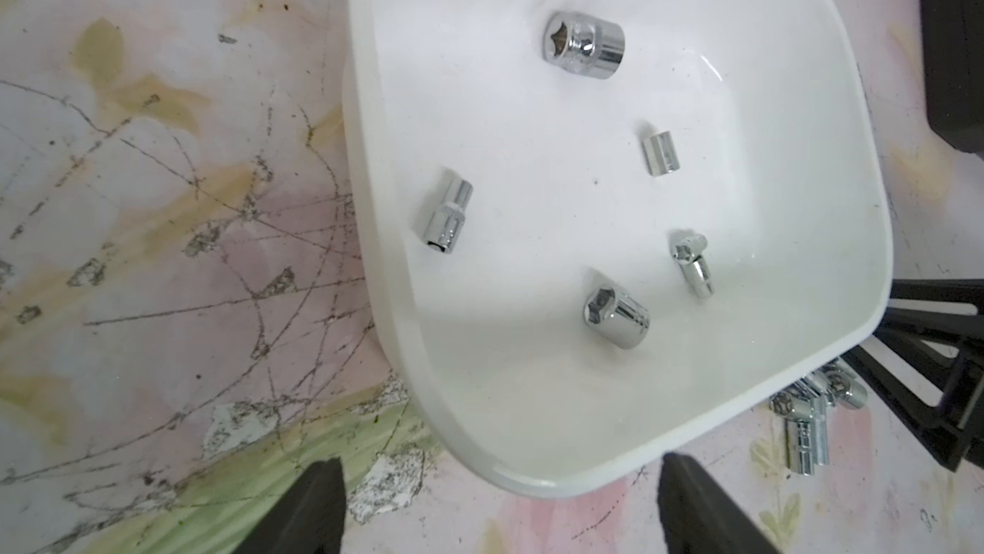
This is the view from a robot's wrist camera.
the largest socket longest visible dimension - 37 mm.
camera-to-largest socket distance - 212 mm.
